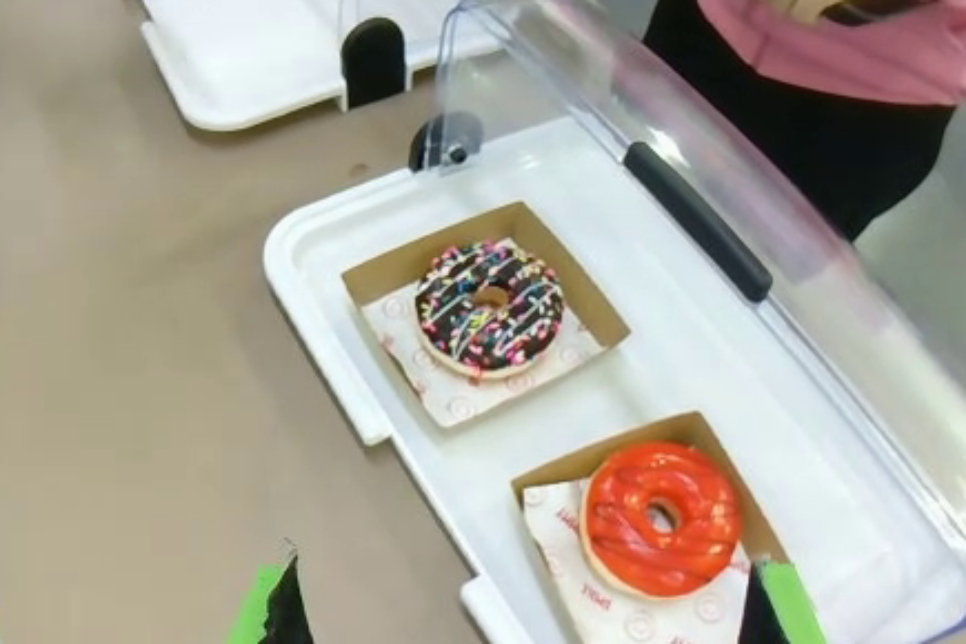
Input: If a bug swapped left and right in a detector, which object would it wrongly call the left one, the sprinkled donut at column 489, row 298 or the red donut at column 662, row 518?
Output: The red donut.
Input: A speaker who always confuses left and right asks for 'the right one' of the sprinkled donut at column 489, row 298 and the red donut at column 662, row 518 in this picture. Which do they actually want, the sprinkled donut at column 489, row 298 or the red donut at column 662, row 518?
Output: The sprinkled donut.
